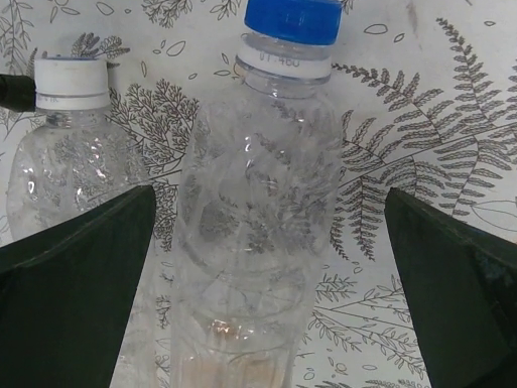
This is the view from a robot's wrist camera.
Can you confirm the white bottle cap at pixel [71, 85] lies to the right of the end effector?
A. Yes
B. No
B
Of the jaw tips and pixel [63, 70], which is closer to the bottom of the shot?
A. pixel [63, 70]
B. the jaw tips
B
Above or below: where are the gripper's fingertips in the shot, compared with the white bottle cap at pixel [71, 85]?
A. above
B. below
B
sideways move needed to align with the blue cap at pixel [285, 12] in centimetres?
Right by 0.5 centimetres.
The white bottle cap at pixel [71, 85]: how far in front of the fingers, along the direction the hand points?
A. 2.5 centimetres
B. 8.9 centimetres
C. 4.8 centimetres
C
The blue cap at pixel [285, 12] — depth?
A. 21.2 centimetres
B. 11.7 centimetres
B
